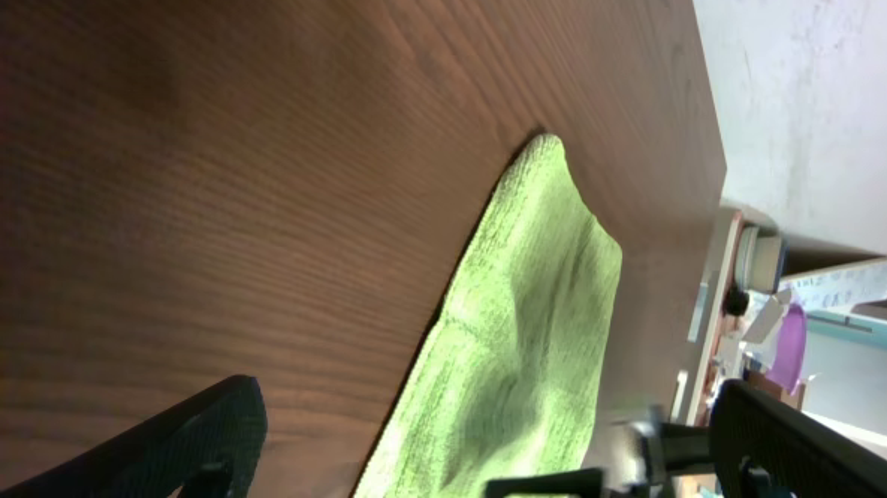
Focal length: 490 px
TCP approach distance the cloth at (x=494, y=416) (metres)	0.186
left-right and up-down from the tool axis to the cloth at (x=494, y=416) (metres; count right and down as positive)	0.009, 0.204
